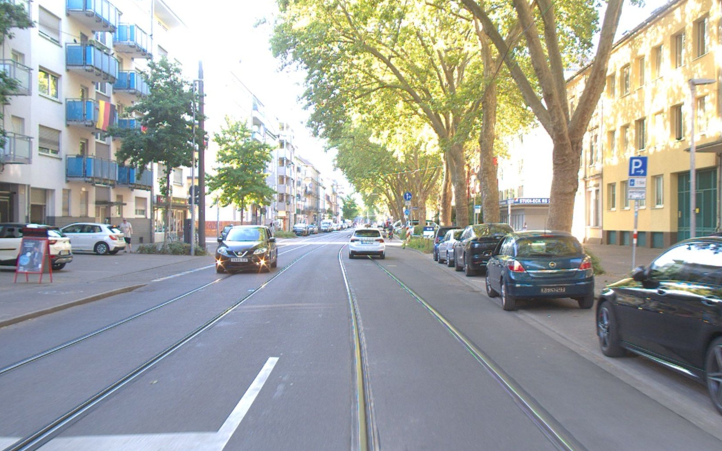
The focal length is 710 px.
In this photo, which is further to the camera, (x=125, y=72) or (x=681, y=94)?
(x=125, y=72)

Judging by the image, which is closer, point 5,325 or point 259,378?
point 259,378

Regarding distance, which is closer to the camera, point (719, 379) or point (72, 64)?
point (719, 379)

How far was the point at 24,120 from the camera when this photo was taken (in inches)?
1287

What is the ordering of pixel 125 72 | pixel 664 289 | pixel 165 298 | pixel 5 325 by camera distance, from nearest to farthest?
pixel 664 289 < pixel 5 325 < pixel 165 298 < pixel 125 72

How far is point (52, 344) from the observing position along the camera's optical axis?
960cm

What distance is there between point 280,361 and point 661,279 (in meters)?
4.27

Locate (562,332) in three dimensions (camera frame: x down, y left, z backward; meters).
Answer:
(1.52, -2.99, -10.47)

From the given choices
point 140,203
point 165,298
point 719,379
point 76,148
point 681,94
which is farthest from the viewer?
point 140,203

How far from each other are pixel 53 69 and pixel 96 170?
5.21 meters

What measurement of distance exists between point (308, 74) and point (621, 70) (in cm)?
2027

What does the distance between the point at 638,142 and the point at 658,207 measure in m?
4.86

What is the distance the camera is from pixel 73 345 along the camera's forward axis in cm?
957

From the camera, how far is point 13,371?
26.1 feet

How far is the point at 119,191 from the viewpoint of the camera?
148ft

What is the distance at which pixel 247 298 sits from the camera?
15.8 m

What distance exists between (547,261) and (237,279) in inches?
440

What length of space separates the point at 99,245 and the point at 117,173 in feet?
26.0

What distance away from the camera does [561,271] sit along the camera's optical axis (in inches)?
506

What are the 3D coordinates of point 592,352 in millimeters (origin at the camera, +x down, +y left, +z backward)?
(1537, -2948, -8951)

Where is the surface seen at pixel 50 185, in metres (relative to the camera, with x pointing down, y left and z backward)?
(-1.86, 15.28, -35.77)

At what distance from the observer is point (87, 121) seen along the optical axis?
1594 inches

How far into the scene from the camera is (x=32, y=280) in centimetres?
2044
